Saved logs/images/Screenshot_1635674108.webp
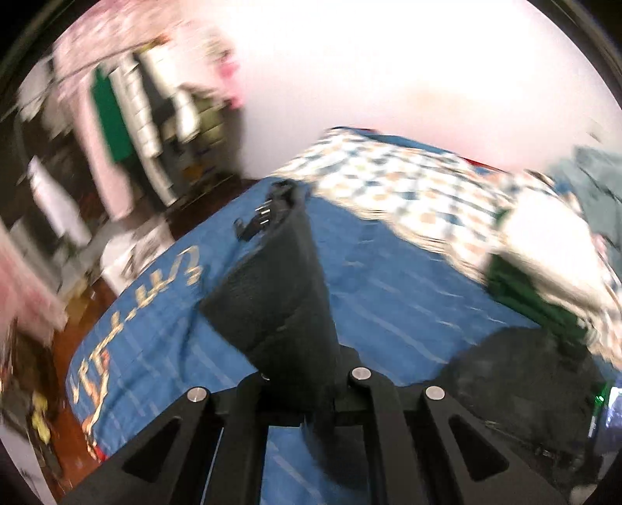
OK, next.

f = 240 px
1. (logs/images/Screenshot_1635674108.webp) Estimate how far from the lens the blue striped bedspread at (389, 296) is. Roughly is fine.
360 millimeters
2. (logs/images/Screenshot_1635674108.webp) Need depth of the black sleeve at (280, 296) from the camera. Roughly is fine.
51 millimeters
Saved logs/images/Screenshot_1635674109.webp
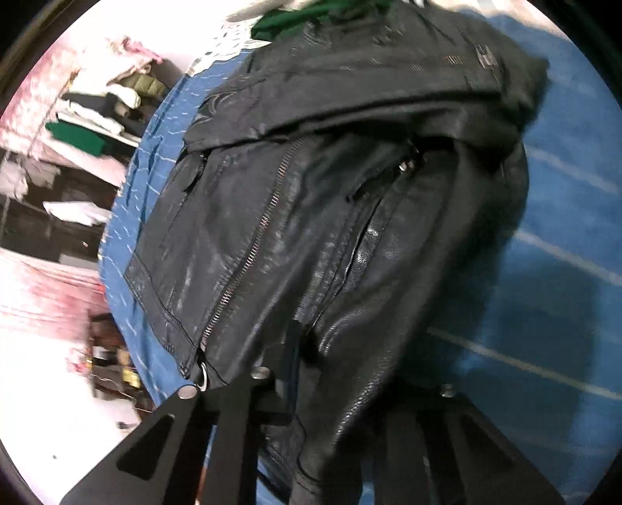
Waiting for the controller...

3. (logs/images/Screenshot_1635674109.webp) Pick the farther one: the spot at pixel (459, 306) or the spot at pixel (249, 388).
the spot at pixel (459, 306)
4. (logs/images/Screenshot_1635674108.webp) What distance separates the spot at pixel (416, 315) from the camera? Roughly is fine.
330 millimeters
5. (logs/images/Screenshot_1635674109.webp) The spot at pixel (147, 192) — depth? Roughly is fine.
375 millimeters
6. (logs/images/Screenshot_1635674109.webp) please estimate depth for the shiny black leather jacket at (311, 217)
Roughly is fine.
143 millimeters
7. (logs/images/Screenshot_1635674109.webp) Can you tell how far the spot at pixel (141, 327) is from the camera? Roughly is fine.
252 millimeters
